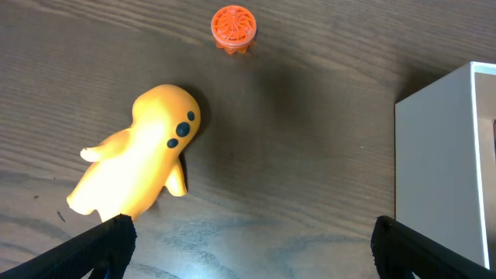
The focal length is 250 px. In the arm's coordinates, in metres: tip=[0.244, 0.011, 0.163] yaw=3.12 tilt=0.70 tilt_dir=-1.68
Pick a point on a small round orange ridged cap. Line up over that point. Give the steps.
Small round orange ridged cap: at (233, 20)
Where the gripper would land: (236, 211)
Offset right in the image ≈ -0.009 m
Offset up in the image ≈ 0.210 m
Image right, in the arm's axes = (cos(yaw), sin(yaw)) = (cos(3.12), sin(3.12)) = (-1.000, 0.022)
Image up, in the arm's axes = (-sin(yaw), cos(yaw)) = (-0.022, -1.000)
Move = offset right · image right + offset up · image up = -0.009 · (-1.000, 0.022) + 0.210 · (-0.022, -1.000) = (0.004, -0.210) m
Target = tip + move = (0.244, 0.011) + (0.004, -0.210) = (0.248, -0.199) m
Distance to move = √(0.004² + (-0.210)²) = 0.210 m
Lined up to begin with (within 0.02 m)? 0.210 ≥ 0.02, so no
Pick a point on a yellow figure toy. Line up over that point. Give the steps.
Yellow figure toy: at (135, 167)
Where the gripper would land: (236, 211)
Offset right in the image ≈ -0.087 m
Offset up in the image ≈ 0.037 m
Image right, in the arm's axes = (cos(yaw), sin(yaw)) = (cos(3.12), sin(3.12)) = (-1.000, 0.022)
Image up, in the arm's axes = (-sin(yaw), cos(yaw)) = (-0.022, -1.000)
Move = offset right · image right + offset up · image up = -0.087 · (-1.000, 0.022) + 0.037 · (-0.022, -1.000) = (0.086, -0.039) m
Target = tip + move = (0.244, 0.011) + (0.086, -0.039) = (0.330, -0.028) m
Distance to move = √(0.086² + (-0.039)²) = 0.094 m
Lined up to begin with (within 0.02 m)? 0.094 ≥ 0.02, so no
